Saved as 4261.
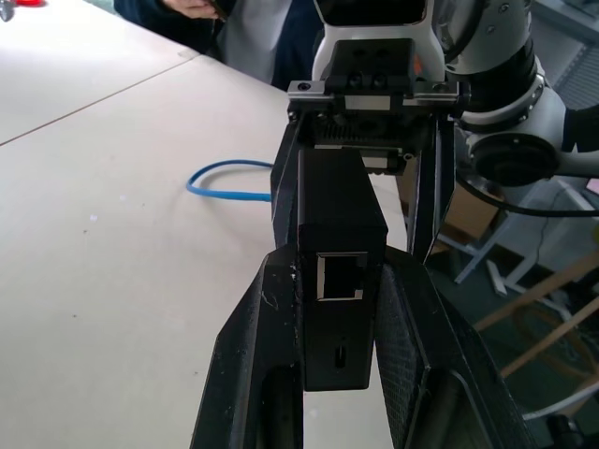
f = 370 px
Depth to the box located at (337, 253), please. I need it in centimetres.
8.4cm

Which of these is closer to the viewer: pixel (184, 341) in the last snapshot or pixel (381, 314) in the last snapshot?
pixel (381, 314) in the last snapshot

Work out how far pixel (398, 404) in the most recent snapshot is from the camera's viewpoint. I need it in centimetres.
7.0cm

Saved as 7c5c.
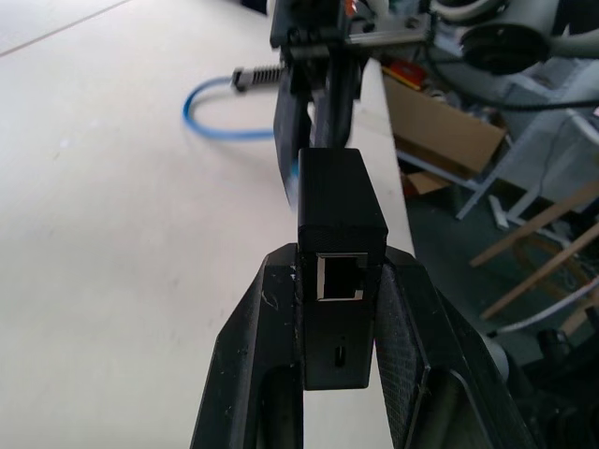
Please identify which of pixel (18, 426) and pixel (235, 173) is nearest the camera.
pixel (18, 426)

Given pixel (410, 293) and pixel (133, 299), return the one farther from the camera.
pixel (133, 299)

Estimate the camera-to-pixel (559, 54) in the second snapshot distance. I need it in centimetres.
26.3cm

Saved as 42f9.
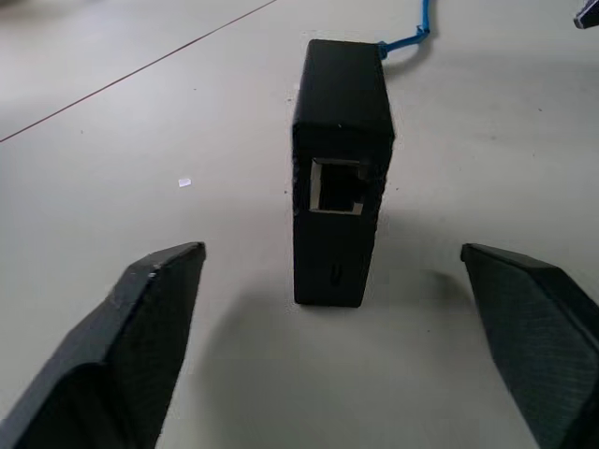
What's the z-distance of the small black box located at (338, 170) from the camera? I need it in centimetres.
7.5cm

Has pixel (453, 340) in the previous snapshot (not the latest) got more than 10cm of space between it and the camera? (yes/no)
no

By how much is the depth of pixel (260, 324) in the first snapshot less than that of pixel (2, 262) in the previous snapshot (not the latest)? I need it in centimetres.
12.8cm

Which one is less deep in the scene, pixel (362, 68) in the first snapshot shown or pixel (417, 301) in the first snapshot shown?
pixel (417, 301) in the first snapshot shown

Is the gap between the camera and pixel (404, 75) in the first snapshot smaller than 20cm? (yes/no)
yes

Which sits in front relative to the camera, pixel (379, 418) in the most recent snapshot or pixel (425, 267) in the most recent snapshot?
pixel (379, 418) in the most recent snapshot

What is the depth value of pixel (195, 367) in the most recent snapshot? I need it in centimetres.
9.3cm

